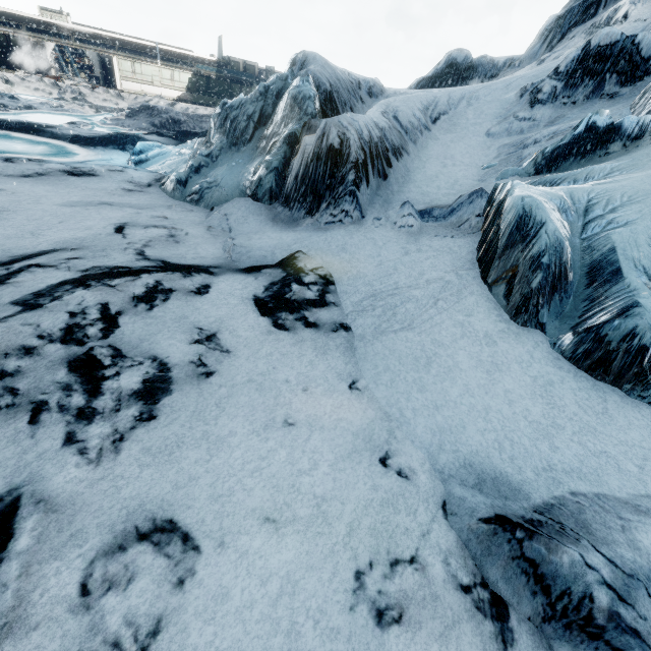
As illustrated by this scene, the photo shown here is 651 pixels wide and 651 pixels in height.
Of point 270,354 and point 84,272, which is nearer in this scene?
point 270,354

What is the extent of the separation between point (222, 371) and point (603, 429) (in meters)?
5.06

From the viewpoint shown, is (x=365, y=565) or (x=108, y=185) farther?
(x=108, y=185)

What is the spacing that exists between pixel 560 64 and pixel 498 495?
44.8ft

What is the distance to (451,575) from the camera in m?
3.04

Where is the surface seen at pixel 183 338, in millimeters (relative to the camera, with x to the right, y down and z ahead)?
(-2149, 193, 4930)

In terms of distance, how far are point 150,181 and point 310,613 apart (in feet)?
45.4

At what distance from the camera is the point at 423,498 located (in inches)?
143

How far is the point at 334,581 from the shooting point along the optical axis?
9.49 feet

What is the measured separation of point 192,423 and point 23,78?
133 ft

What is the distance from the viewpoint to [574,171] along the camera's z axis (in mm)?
7258

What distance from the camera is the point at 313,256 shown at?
7.55 m

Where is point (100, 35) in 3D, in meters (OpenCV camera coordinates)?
(-22.63, -29.16, 32.69)

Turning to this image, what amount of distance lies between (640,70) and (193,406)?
14695mm

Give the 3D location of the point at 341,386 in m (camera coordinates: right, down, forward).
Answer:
(0.24, 0.90, 4.86)

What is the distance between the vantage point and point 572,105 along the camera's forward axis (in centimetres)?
1024

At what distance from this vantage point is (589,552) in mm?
2957

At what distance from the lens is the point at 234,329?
17.9ft

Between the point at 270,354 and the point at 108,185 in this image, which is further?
the point at 108,185

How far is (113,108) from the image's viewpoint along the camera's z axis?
28.3m

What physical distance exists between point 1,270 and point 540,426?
8.98 meters

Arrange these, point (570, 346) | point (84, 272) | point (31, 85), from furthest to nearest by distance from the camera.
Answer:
point (31, 85)
point (84, 272)
point (570, 346)

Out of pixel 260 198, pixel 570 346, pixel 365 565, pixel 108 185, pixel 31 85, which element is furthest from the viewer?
pixel 31 85
